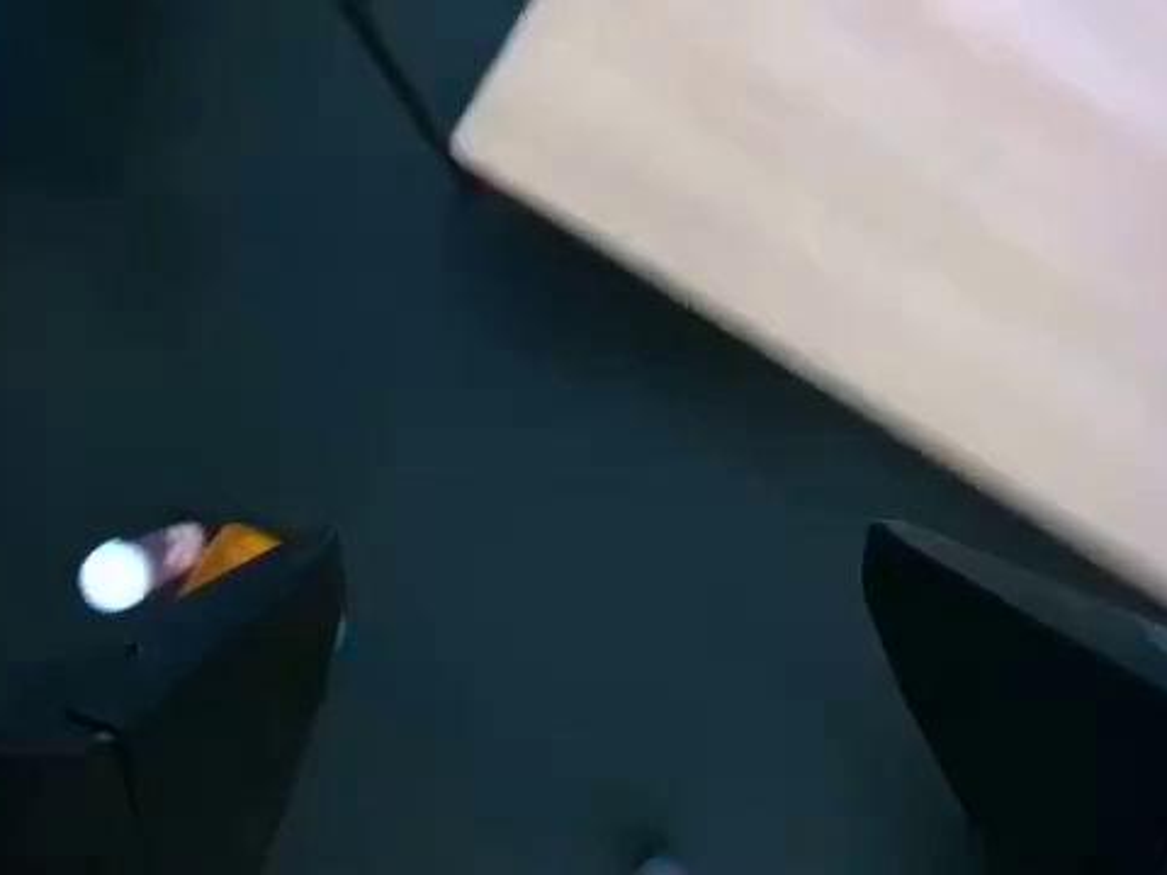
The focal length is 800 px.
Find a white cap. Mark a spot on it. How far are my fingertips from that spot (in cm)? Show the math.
Where the fingertips would meet: pixel (625, 567), depth ≈ 10.9 cm
White cap: pixel (117, 567), depth ≈ 36.5 cm
Forward = object depth - fingertip depth = 36.5 - 10.9 = 25.6 cm
Right of the fingertips ≈ -21.0 cm
Down from the fingertips ≈ 4.4 cm
Straight-line distance = sqrt(forward^2 + right^2 + down^2) = sqrt(25.6^2 + (-21.0)^2 + 4.4^2) = 33.4 cm
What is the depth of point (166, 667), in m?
0.069
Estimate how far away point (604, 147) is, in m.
0.314
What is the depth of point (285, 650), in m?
0.088
